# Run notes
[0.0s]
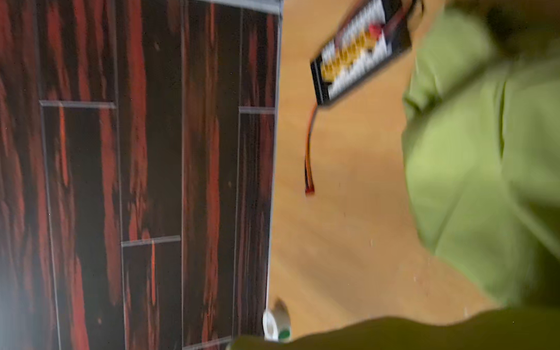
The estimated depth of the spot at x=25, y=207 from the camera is 49.2 cm.
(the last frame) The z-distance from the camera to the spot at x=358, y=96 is 45.3 cm.
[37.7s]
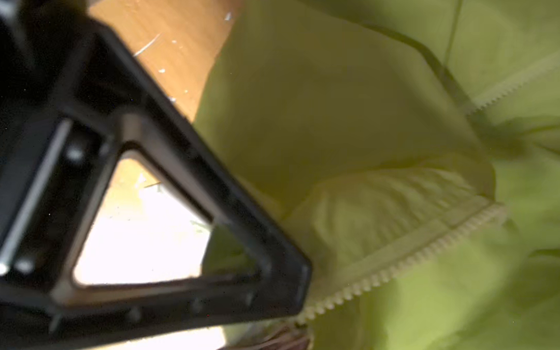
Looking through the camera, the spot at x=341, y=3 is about 26.9 cm away.
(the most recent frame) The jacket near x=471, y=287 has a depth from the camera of 23.7 cm.
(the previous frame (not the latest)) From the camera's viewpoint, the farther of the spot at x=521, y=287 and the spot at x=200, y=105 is the spot at x=200, y=105.
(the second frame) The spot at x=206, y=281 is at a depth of 8.1 cm.
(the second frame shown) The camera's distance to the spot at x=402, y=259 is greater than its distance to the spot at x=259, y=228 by 2.3 cm.
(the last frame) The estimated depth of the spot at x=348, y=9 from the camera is 27.0 cm.
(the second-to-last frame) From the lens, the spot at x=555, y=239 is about 24.2 cm away.
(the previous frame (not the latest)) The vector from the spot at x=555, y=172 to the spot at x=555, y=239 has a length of 3.9 cm.
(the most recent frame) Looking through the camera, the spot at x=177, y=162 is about 7.8 cm away.
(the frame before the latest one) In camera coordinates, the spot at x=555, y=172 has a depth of 24.5 cm.
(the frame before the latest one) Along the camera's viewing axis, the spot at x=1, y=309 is 49.2 cm out.
